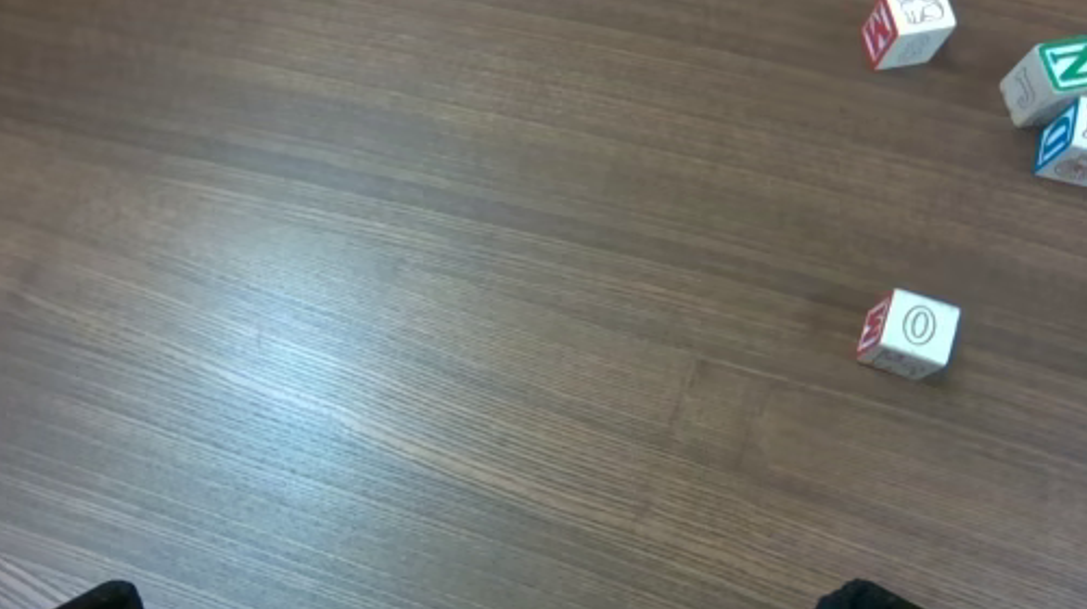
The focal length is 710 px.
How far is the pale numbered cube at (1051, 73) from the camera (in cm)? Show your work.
Physical span: about 3.4 cm
Opposite edges: (1037, 46), (1067, 103)
Apparent span = sqrt((1067 - 1037)^2 + (103 - 46)^2) = 64 px
Depth = focal length * physical span / apparent span = 710 * 3.4 / 64 = 37.7 cm
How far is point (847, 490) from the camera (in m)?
0.342
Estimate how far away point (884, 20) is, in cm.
38.9
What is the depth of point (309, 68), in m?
0.430
